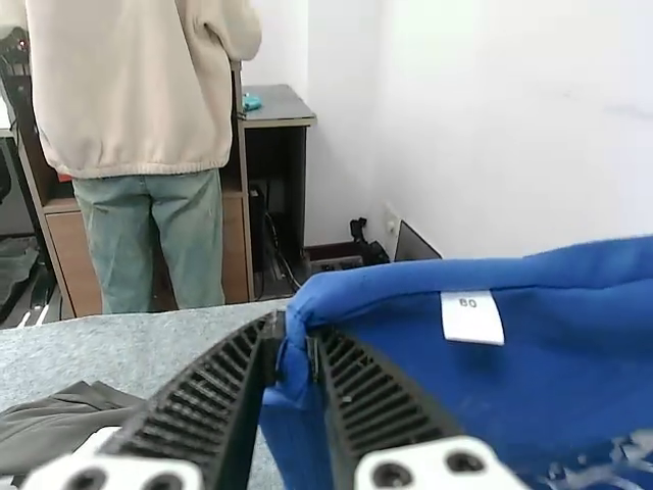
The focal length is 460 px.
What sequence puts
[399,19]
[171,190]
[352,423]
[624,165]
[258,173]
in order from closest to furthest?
[352,423] → [624,165] → [171,190] → [399,19] → [258,173]

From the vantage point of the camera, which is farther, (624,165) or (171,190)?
(171,190)

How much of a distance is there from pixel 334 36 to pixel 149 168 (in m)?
0.973

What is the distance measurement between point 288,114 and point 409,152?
0.434m

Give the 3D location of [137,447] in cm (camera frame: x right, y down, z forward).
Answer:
(-3.0, 3.5, 7.9)

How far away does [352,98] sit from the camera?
1.772m

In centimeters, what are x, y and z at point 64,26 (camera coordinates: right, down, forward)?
(-46.8, -40.1, 86.8)

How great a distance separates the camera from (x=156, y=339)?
604 mm

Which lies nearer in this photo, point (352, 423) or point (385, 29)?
point (352, 423)

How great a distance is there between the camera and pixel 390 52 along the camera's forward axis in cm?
165.2

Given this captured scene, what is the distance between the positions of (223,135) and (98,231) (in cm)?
36.1

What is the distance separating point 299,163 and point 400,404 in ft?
5.941

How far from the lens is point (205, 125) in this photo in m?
1.029

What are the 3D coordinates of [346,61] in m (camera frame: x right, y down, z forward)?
(0.113, -0.658, 1.711)

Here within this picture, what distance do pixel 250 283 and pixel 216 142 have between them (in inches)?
21.25

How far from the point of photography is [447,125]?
135.5cm

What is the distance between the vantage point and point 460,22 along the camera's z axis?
124.3 centimetres

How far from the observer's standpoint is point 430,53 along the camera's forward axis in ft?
4.601

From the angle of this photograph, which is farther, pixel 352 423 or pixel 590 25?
pixel 590 25

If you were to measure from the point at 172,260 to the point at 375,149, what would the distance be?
1.027 metres

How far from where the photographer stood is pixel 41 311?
1680 millimetres

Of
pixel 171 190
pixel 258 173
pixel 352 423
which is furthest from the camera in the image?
pixel 258 173

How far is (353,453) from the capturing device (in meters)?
0.079
